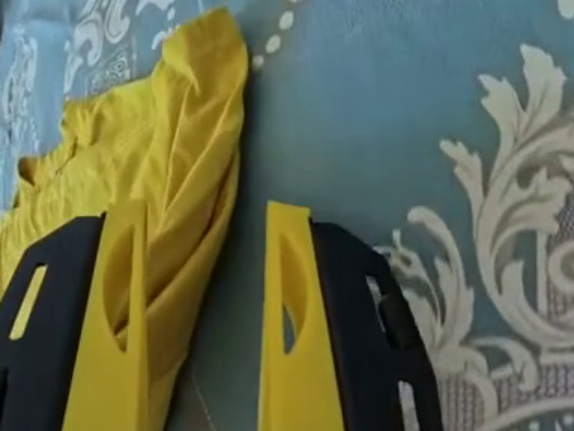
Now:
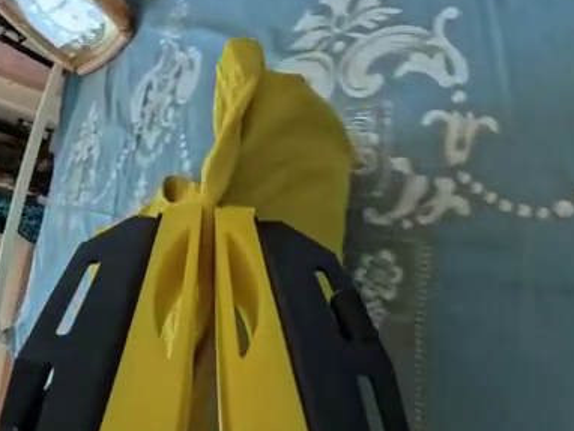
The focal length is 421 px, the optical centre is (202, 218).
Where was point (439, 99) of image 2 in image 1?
[161, 22]
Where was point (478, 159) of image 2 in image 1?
hidden
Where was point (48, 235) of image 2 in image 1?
out of view
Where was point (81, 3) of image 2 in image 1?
out of view
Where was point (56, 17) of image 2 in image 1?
out of view
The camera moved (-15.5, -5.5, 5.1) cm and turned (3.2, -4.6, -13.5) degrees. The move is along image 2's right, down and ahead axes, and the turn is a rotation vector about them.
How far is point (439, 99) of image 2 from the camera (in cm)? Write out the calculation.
Same point in image 1: (161, 22)
Lens distortion: too large to triangulate
Estimated depth ≈ 29.2 cm
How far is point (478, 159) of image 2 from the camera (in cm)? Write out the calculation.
Same point in image 1: hidden, so can't triangulate
Estimated depth ≈ 25.8 cm
